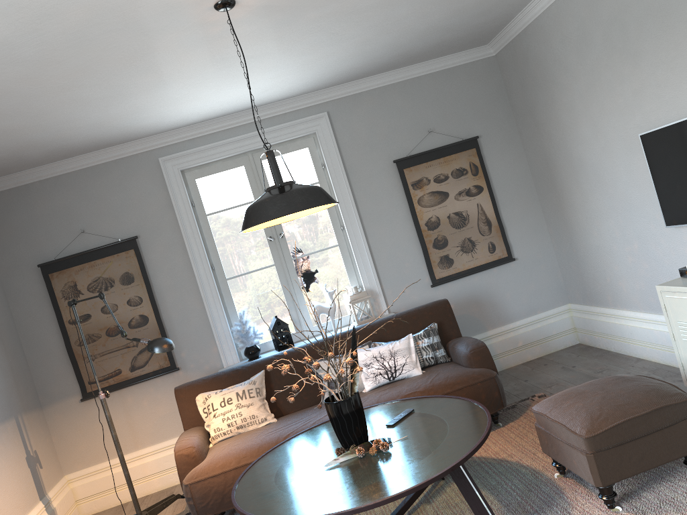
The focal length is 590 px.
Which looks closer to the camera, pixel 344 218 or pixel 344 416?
pixel 344 416

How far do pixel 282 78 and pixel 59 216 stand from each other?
2112mm

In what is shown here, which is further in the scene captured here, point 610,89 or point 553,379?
point 553,379

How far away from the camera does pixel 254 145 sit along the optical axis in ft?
16.2

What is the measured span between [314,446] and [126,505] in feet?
7.80

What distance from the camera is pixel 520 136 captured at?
5.26 m

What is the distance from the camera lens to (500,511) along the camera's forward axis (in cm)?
287

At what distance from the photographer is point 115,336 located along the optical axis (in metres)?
4.74

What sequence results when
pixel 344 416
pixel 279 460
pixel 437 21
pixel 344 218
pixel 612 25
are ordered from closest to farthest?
pixel 344 416 → pixel 279 460 → pixel 612 25 → pixel 437 21 → pixel 344 218

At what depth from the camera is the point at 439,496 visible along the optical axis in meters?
3.21

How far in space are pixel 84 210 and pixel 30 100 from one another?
1.59 metres

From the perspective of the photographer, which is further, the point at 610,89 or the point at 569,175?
the point at 569,175

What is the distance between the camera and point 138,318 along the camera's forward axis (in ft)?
15.6

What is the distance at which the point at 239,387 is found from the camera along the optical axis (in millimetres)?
4162

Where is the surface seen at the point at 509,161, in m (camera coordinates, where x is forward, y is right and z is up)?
(5.25, 1.46, 0.81)

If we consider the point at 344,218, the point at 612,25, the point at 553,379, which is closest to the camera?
the point at 612,25

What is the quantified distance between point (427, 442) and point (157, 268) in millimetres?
2936

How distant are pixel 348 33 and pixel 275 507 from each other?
2814mm

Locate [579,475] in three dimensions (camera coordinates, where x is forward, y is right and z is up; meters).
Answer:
(2.67, 1.06, -1.00)

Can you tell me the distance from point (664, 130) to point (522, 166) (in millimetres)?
1819

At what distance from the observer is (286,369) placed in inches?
111

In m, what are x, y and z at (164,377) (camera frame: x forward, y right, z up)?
(4.82, -1.45, -1.01)

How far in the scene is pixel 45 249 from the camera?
472 cm
